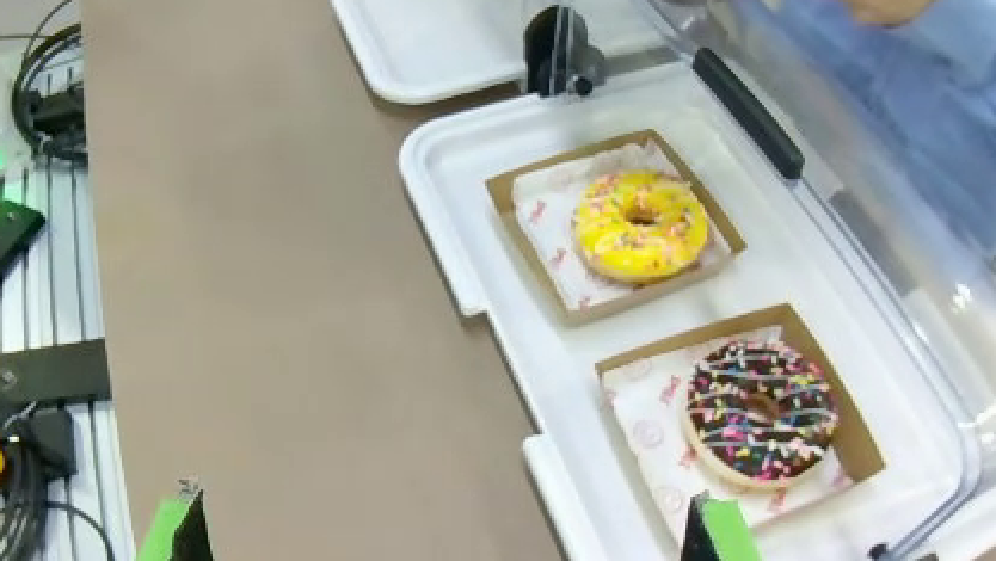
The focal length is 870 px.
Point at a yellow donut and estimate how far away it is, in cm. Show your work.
Location: (638, 223)
Endpoints: (574, 227), (708, 227)
Apparent size = 708 - 574 = 134 px
Actual size ~ 9.4 cm
Depth = focal length * actual size / apparent size = 870 * 9.4 / 134 = 61.0 cm
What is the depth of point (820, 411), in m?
0.473
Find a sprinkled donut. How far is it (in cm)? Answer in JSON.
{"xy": [763, 416], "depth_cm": 47.6}
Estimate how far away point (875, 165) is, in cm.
39.3
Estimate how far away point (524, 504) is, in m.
0.500
